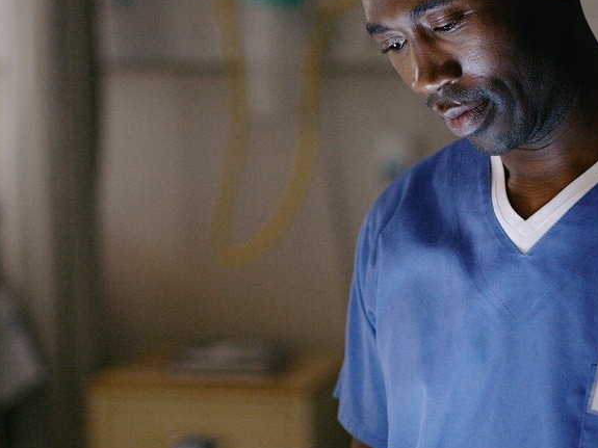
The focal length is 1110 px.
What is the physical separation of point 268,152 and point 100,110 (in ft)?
1.54

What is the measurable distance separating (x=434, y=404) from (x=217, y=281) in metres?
2.09

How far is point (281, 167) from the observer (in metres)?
3.09

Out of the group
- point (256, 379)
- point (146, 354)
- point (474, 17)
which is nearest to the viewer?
point (474, 17)

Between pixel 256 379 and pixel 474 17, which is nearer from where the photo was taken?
pixel 474 17

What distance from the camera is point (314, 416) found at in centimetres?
257

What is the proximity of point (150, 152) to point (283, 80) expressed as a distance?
1.50 feet

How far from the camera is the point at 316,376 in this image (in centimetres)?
268

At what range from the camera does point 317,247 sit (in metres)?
3.09

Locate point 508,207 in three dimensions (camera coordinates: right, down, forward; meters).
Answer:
(0.21, -0.02, 1.12)

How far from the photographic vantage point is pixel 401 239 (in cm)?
118

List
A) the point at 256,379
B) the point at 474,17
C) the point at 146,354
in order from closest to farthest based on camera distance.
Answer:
the point at 474,17 → the point at 256,379 → the point at 146,354

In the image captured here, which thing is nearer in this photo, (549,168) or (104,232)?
(549,168)

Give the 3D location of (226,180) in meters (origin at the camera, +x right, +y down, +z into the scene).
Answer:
(-0.20, -0.12, 3.12)

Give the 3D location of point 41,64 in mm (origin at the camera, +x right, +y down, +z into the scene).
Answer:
(-643, -396, 2806)

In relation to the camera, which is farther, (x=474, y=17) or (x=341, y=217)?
(x=341, y=217)

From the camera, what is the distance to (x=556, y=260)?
105 centimetres

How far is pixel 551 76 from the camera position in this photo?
1.04 m

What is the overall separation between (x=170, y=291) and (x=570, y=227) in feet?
7.26

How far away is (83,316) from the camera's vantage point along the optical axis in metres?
2.94

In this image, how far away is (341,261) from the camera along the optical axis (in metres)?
3.07

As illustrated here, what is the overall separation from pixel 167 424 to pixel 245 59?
1006 millimetres

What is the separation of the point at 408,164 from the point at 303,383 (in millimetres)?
686
